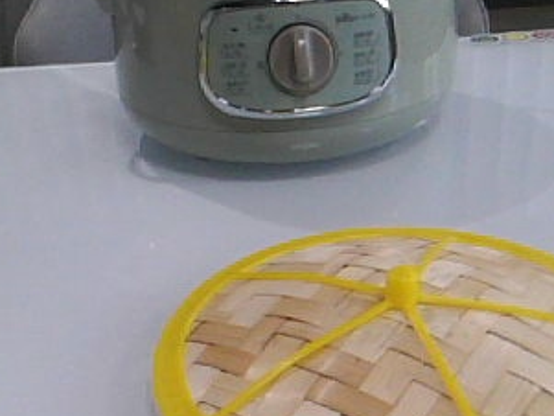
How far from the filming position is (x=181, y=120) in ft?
1.954

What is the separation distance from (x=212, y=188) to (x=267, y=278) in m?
0.174

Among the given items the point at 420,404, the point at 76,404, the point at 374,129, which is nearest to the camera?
the point at 420,404

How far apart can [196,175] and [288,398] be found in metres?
0.291

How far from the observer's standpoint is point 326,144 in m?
0.589

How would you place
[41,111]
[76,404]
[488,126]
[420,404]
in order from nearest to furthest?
[420,404] < [76,404] < [488,126] < [41,111]

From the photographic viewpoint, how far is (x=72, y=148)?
2.215ft

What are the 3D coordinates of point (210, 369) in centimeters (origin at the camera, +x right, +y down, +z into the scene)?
(-2.8, 6.8, 37.9)

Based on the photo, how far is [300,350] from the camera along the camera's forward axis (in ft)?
1.217

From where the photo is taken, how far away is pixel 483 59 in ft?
2.661

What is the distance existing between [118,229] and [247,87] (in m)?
0.117

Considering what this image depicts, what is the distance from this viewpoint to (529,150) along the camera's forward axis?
0.628m

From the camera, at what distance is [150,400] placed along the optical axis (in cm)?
39.8

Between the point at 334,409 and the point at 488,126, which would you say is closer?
the point at 334,409

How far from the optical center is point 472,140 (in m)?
0.646

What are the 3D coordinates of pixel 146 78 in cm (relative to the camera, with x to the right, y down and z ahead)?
(-8.6, -8.5, 60.2)

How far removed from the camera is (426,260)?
1.412 feet

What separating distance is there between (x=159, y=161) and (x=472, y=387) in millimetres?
354

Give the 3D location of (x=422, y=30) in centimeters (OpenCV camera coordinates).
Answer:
(9.2, -11.2, 59.1)

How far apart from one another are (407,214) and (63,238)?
0.684ft

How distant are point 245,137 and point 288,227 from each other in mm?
75

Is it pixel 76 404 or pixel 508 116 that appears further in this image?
pixel 508 116

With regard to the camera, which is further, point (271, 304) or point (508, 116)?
point (508, 116)
